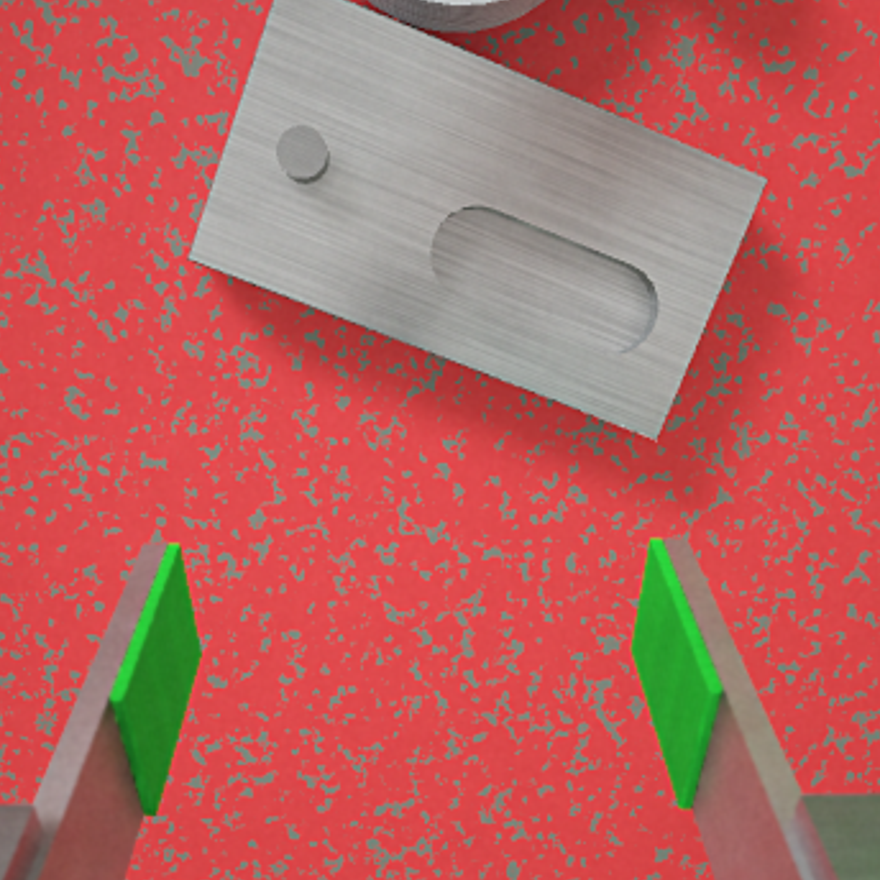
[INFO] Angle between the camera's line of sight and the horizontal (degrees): 82
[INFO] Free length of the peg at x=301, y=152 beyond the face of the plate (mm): 10
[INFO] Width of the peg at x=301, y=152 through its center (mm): 14
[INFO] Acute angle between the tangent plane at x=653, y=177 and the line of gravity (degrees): 90
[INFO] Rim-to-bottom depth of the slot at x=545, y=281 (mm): 8
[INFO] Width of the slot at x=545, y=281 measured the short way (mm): 28
